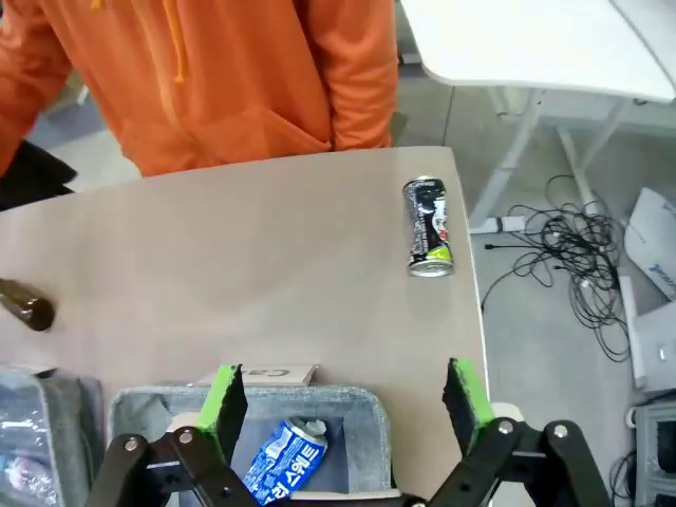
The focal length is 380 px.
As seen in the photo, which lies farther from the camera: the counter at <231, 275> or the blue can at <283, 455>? The counter.
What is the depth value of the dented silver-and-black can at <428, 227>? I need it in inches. Roughly 16.3 inches.
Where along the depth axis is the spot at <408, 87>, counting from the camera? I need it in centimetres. Roughly 168.1 centimetres.
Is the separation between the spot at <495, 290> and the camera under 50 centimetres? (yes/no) No.
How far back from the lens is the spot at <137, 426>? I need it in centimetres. Roughly 37.1 centimetres.
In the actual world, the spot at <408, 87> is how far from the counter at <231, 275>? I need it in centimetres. Roughly 156.2 centimetres.
